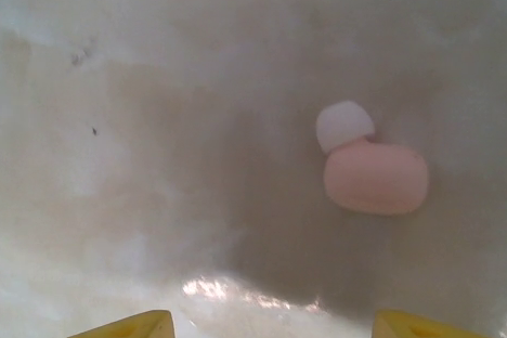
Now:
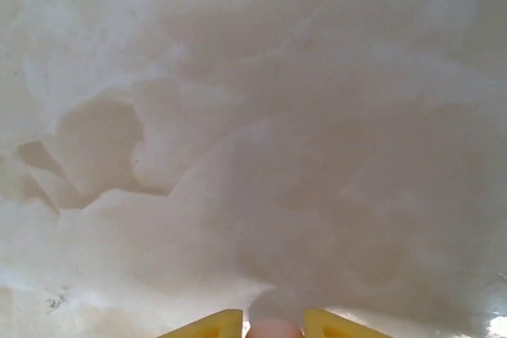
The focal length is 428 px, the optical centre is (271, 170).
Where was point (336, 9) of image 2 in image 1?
out of view
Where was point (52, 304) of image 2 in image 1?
[74, 61]
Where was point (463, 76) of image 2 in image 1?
out of view
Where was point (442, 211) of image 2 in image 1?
out of view
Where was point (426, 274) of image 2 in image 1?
out of view
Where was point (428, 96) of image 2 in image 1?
out of view
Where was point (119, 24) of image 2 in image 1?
out of view
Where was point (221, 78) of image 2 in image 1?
out of view
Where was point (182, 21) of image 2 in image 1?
out of view
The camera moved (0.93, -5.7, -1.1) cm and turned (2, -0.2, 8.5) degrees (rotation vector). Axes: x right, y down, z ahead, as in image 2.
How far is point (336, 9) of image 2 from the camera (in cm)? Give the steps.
Match in image 1: out of view, so can't triangulate
Depth ≈ 9.0 cm
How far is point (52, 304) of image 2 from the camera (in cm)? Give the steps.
Match in image 1: (74, 61)
Lens distortion: small
With the camera's turn undone = (74, 61) rotated by (-2, 0.2, -8.5) degrees = (64, 107)
Disparity in y = 107 - 304 = -197 px
Pixels from centre = 107 - 170 = -63 px
Depth = (focal length · move down - pixels from centre · move ahead) / disparity = (428 · (-5.7) - (-63) · (-1.1)) / (-197) = (-2439.6 - 69.3) / (-197) = -2508.9 / (-197) = 12.7 cm
